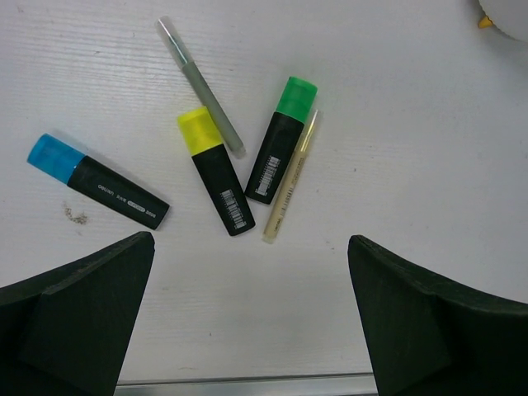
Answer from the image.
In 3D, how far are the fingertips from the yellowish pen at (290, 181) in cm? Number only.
12.9

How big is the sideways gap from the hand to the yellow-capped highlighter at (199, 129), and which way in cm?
left 4.3

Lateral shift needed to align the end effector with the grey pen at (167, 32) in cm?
left 6.8

